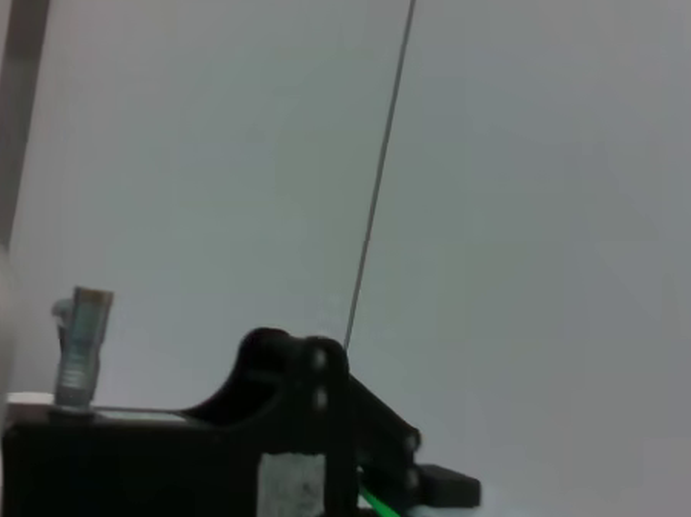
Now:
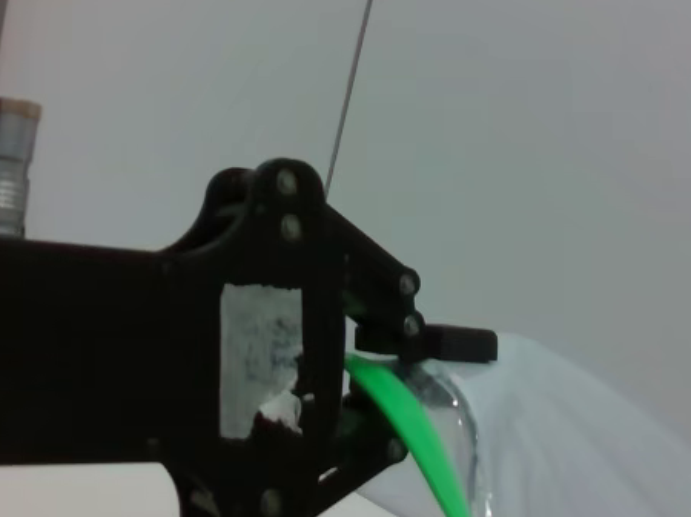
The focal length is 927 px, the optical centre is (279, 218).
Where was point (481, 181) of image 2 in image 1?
[517, 270]
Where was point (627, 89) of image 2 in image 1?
[661, 180]
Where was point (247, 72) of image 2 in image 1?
[277, 161]
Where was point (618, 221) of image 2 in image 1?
[659, 311]
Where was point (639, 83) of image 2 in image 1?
[673, 174]
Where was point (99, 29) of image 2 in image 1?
[128, 119]
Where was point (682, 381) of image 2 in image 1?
out of view
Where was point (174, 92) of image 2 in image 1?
[204, 180]
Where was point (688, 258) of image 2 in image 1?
out of view
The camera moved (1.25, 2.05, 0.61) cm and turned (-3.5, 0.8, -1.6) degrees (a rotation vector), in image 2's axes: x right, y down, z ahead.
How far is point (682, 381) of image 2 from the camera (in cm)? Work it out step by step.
Same point in image 1: out of view, so can't triangulate
Estimated depth ~ 43.2 cm
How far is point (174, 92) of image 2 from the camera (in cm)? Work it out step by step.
Same point in image 1: (204, 180)
Lens distortion: small
Without the rotation = (204, 180) rotated by (3.5, -0.8, 1.6) degrees = (192, 121)
Shift in y = 121 - 92 = 29 px
Pixels from centre = 121 - 218 = -97 px
Depth = (focal length * move down - pixels from centre * move ahead) / shift = (927 * 2.05 - (-97) * 0.61) / 29 = (1900.35 - (-59.17)) / 29 = 1959.52 / 29 = 67.6 cm
